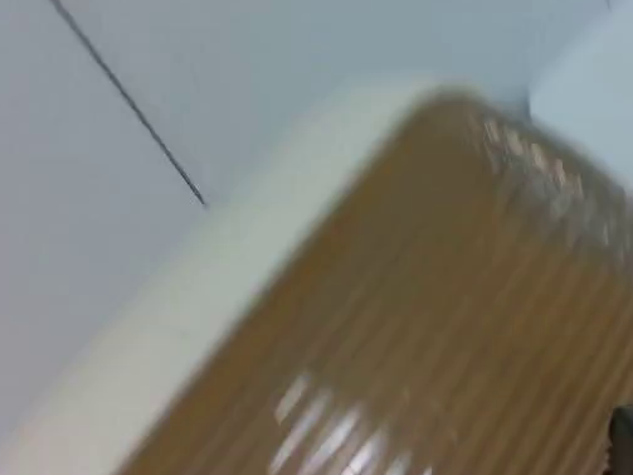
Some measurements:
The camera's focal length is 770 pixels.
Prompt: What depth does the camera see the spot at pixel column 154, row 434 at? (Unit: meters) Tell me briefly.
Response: About 0.277 metres.

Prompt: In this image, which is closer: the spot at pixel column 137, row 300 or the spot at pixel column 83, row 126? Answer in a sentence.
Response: The spot at pixel column 83, row 126 is the nearer one.

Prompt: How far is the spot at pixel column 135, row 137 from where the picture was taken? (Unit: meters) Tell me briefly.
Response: Roughly 0.463 metres from the viewpoint.

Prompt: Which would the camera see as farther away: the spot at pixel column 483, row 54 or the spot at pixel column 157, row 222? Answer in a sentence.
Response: The spot at pixel column 483, row 54 is further.

